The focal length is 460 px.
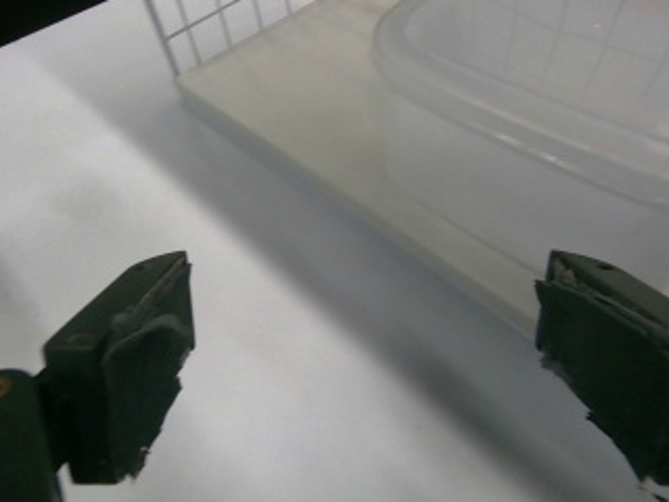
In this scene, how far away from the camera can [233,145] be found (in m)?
0.25

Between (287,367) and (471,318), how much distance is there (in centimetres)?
7.3

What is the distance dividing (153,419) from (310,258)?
0.410 ft

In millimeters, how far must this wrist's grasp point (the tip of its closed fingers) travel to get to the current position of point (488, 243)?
81

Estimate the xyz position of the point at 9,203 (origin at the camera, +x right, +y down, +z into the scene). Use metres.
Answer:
(-0.172, -0.025, 0.237)

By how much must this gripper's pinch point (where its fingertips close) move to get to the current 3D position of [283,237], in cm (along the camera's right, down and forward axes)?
(-3.1, -1.3, 9.6)

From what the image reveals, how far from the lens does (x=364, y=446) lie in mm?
152

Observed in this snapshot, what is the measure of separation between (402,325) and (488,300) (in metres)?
0.03

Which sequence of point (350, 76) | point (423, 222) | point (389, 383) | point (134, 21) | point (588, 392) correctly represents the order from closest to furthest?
point (588, 392) < point (389, 383) < point (423, 222) < point (350, 76) < point (134, 21)

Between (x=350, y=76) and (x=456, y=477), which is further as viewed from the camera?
(x=350, y=76)

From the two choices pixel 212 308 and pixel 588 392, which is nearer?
pixel 588 392

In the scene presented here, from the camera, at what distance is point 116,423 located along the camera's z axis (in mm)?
68

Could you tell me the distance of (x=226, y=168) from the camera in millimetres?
240

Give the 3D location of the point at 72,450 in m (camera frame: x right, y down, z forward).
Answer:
(-0.040, 0.030, 0.067)

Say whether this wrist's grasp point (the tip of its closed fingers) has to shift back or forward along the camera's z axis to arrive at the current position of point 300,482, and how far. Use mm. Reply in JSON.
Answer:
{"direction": "forward", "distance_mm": 35}

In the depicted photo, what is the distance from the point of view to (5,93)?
299 mm

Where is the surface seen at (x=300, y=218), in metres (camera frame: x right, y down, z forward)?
(-0.016, -0.015, 0.215)

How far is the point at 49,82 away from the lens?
0.994 ft

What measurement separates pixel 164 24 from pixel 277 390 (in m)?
0.30

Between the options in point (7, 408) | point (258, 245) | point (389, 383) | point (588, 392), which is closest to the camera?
point (7, 408)

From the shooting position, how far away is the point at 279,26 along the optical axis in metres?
0.30

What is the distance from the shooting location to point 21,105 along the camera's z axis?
0.948 ft

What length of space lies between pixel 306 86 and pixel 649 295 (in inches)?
8.37

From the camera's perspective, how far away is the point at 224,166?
240 mm

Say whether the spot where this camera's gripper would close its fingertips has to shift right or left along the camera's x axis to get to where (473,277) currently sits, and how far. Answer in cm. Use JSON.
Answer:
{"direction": "right", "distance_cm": 4.4}

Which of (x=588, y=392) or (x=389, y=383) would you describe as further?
(x=389, y=383)

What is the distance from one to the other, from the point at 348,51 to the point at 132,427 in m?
0.25
